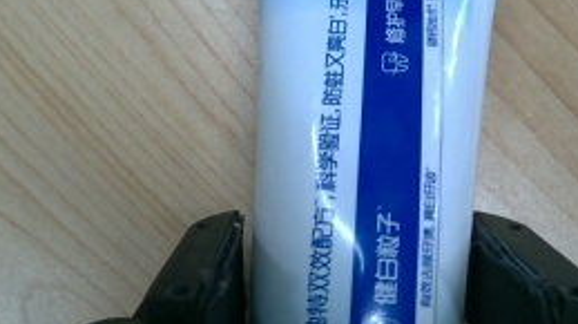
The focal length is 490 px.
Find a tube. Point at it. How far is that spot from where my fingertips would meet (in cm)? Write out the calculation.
Where the fingertips would meet: pixel (349, 249), depth ≈ 11.2 cm
Tube: pixel (380, 16), depth ≈ 8.1 cm
Ahead = object depth - fingertip depth = 8.1 - 11.2 = -3.1 cm
Right of the fingertips ≈ 0.3 cm
Down from the fingertips ≈ -4.1 cm
Distance = √(ahead² + right² + down²) = √((-3.1)² + 0.3² + (-4.1)²) = 5.1 cm
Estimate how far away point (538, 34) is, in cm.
11.6
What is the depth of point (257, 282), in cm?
7.7
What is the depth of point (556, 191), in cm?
11.2
